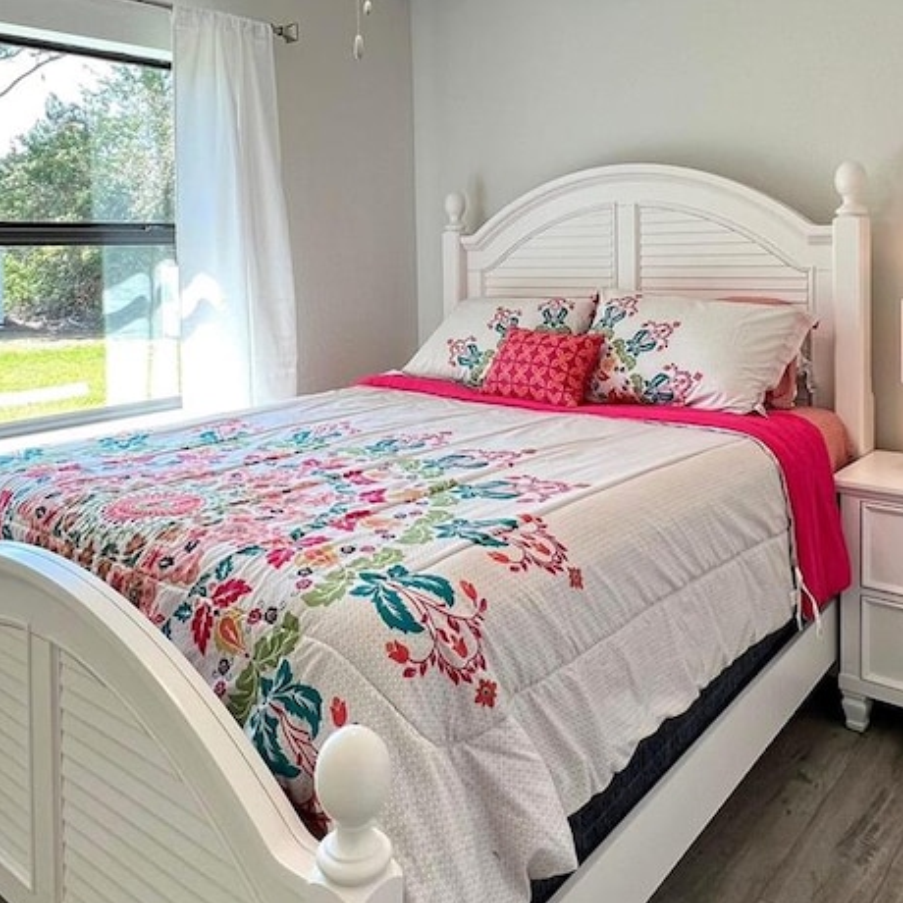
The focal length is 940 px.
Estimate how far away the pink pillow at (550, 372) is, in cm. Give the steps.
Opposite edges: (489, 364), (596, 371)
True size ≈ 33.0 cm
Size in the image = √((596 − 489)² + (371 − 364)²) = 107 px
Distance = focal length × true size ÷ size in the image = 940 × 33.0 ÷ 107 = 289.9 cm
